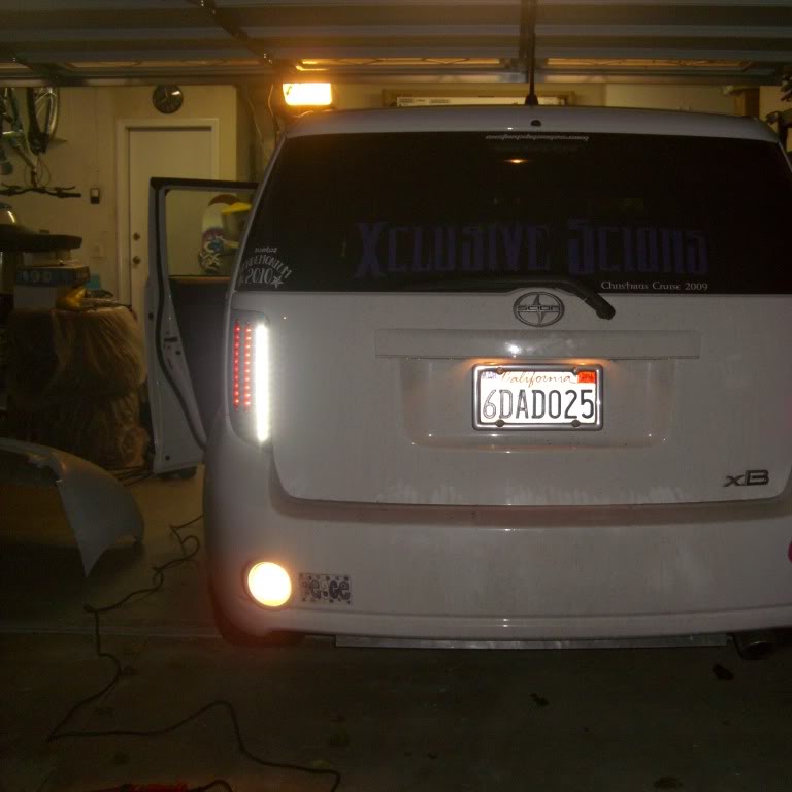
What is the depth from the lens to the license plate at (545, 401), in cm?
275.0
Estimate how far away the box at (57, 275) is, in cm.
620.0
